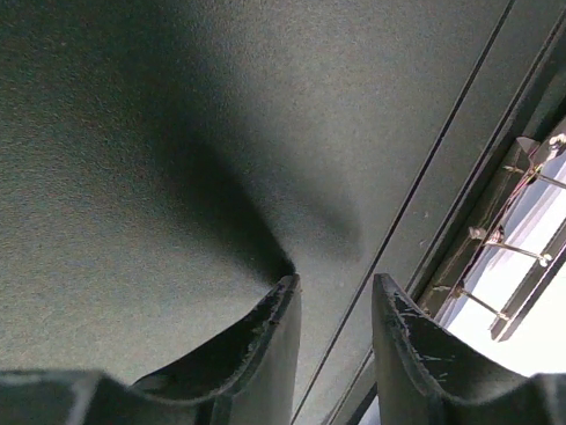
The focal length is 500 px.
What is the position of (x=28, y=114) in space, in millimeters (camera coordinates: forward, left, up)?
(102, 49, 19)

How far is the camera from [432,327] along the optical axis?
0.315 ft

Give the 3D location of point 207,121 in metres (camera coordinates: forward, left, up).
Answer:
(0.114, 0.016, 0.020)

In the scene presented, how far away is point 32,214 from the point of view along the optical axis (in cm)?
11.4

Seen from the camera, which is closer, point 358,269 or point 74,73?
point 74,73

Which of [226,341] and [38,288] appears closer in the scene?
[226,341]

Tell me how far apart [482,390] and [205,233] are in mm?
84

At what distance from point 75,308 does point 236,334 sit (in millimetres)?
56

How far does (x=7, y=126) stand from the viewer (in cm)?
10.2

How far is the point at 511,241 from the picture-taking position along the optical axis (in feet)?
0.535

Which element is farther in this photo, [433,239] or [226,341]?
[433,239]

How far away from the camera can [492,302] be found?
0.176 m

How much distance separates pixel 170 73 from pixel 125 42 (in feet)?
0.034

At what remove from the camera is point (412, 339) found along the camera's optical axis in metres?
0.089

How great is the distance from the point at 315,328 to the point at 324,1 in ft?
0.346

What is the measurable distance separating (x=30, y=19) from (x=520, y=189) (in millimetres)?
136

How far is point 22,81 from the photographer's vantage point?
98mm

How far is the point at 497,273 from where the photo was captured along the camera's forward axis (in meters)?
0.170

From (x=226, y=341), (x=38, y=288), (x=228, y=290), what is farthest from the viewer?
(x=228, y=290)

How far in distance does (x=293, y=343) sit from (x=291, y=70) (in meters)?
0.064

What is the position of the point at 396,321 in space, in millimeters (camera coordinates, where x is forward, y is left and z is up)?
(100, -24, -22)

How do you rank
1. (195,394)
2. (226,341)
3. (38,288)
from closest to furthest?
(195,394) < (226,341) < (38,288)

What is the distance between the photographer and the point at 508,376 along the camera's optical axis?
71mm
